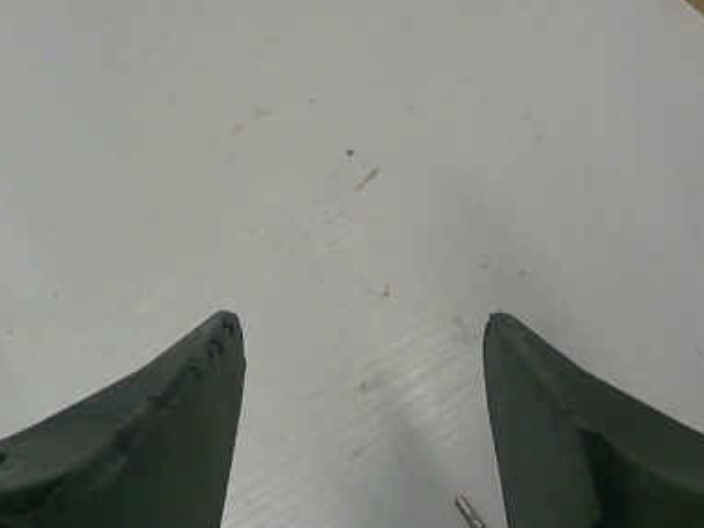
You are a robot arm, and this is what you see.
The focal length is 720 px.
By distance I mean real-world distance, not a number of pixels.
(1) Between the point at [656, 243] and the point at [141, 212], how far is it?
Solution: Roughly 9.7 in
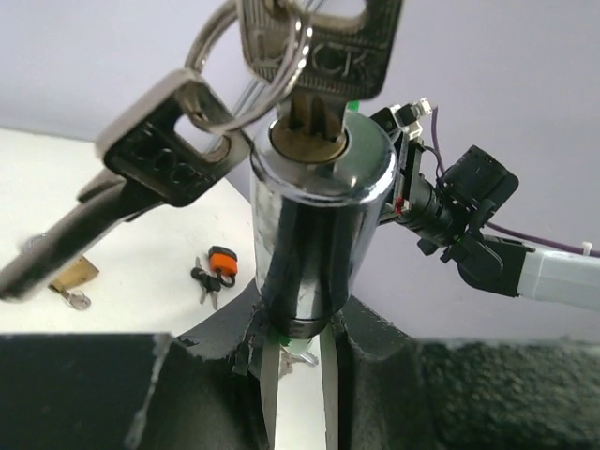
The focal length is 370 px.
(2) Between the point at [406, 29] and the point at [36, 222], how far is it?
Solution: Roughly 28.6 in
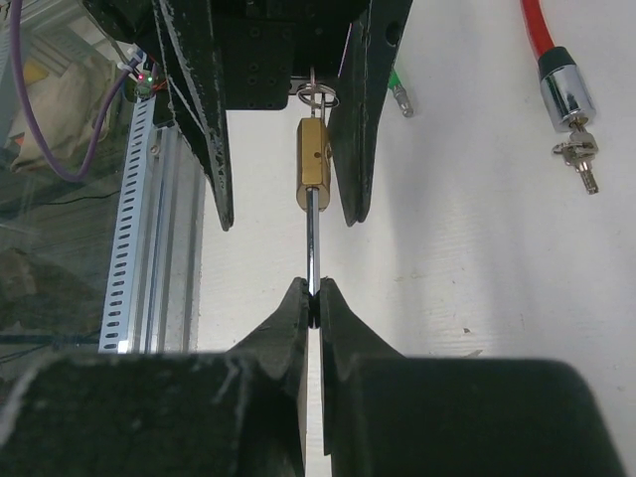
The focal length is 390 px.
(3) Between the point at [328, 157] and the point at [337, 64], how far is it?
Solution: Roughly 2.7 in
